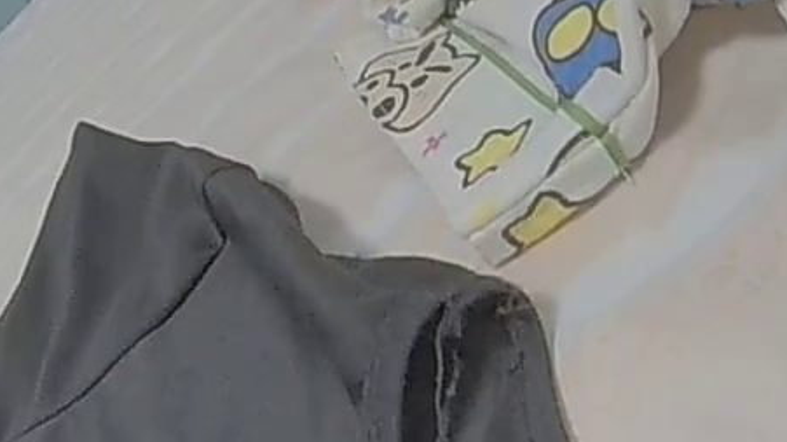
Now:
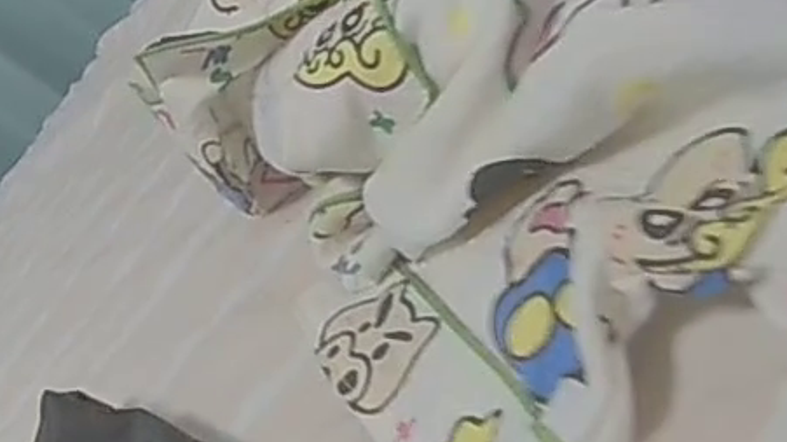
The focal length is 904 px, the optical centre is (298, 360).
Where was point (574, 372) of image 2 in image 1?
[609, 63]
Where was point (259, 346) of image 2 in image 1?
[295, 96]
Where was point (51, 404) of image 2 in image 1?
[84, 136]
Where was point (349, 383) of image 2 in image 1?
[385, 107]
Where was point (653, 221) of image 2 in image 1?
out of view
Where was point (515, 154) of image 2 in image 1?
out of view
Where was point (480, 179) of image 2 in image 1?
out of view
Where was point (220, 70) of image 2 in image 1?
out of view
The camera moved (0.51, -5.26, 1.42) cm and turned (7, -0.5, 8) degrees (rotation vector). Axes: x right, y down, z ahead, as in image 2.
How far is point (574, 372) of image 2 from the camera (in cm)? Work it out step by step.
Match in image 1: (609, 63)
Lens distortion: too large to triangulate
Estimated depth ≈ 17.7 cm
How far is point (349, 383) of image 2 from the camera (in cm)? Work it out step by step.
Match in image 1: (385, 107)
Lens distortion: small
With the camera's turn undone = (385, 107) rotated by (-7, 0.5, -8) degrees = (363, 212)
Shift in y = 212 - 383 = -171 px
Pixels from centre = 212 - 360 = -148 px
Depth = (focal length × move down - pixels from centre × move ahead) / shift = (904 × (-5.26) - (-148) × 1.42) / (-171) = (-4755.04 - (-210.16)) / (-171) = -4544.88 / (-171) = 26.6 cm
